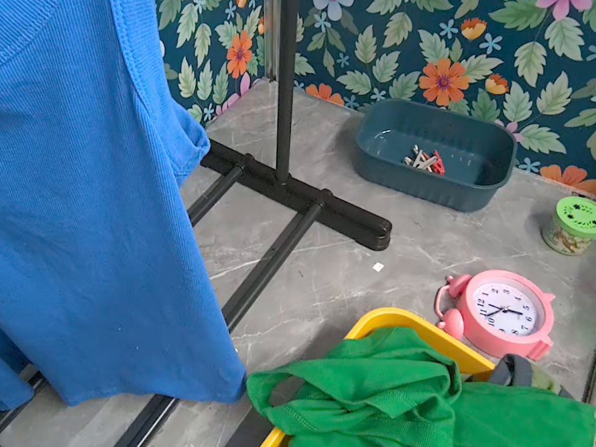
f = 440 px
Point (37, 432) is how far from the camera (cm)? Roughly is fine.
About 49 cm from the camera.
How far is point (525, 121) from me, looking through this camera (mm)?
Maybe 870 mm.
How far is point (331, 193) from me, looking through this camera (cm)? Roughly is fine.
That's 73 cm.
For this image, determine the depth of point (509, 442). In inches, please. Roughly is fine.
The camera is 17 in from point (509, 442).
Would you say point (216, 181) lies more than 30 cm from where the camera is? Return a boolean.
true
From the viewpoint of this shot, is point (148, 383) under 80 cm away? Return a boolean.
true
